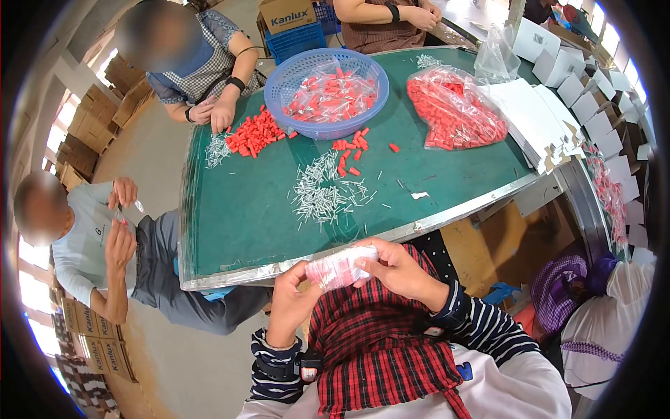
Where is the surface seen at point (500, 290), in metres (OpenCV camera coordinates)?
(0.814, 0.436, 0.756)

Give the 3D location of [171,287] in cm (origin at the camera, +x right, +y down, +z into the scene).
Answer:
(-62.8, 32.8, 59.4)

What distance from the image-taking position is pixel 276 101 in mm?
431

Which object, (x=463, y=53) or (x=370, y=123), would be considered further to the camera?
(x=463, y=53)

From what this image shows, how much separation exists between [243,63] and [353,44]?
448 millimetres

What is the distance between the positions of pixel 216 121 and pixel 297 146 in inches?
10.76

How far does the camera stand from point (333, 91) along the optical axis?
467 mm

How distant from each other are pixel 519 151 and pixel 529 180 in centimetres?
8.2

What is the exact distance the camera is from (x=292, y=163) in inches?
19.09

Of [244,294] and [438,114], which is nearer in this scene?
[438,114]

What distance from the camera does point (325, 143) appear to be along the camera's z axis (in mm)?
483

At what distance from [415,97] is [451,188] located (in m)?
0.249

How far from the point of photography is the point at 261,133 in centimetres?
51.4

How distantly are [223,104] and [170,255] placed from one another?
2.044 ft

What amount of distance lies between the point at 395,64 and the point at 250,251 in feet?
2.229

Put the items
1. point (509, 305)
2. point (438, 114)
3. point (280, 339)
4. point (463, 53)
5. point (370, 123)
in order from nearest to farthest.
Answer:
point (280, 339), point (438, 114), point (370, 123), point (463, 53), point (509, 305)

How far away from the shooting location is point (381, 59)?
0.588 m

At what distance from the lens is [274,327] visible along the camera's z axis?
25.5 cm

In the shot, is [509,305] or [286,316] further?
[509,305]

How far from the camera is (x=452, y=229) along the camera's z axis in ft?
3.432

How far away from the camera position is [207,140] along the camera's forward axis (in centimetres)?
58.4

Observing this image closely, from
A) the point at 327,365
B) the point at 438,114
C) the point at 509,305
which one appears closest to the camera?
the point at 327,365

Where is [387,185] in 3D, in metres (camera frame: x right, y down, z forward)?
(0.105, -0.033, 0.424)
